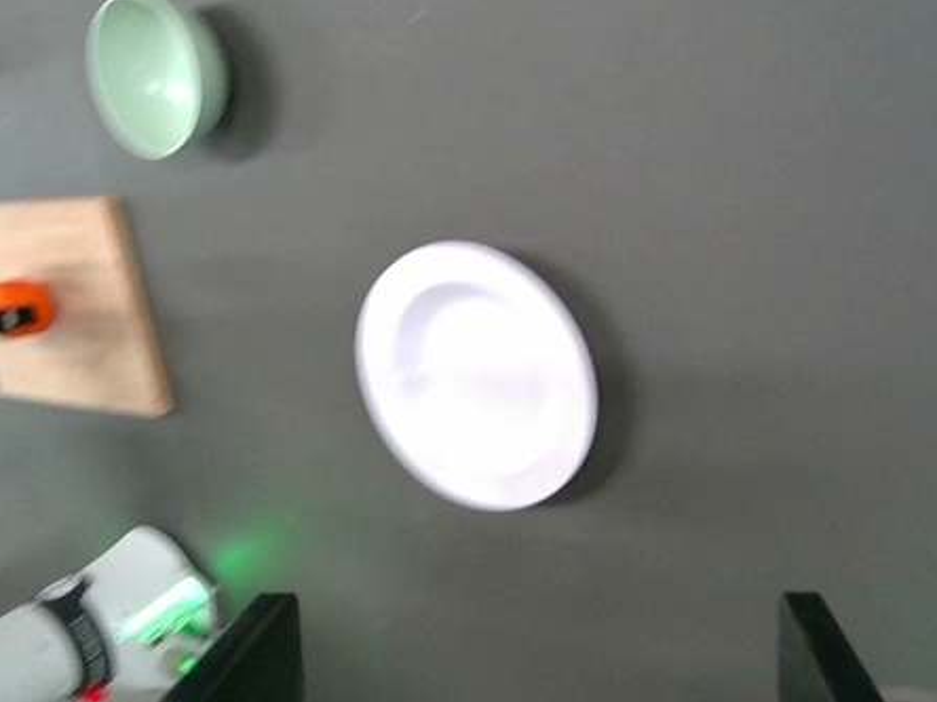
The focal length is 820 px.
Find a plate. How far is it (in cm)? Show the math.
Location: (477, 372)
Edge pixels: (404, 255), (549, 497)
Apparent span = √((549 − 404)² + (497 − 255)²) = 282 px
True span ≈ 22.1 cm
Distance from the camera = focal length × true span / apparent span = 820 × 22.1 / 282 = 64.3 cm
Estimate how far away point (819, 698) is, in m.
0.12
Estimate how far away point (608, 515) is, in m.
0.66
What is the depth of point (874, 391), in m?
0.53
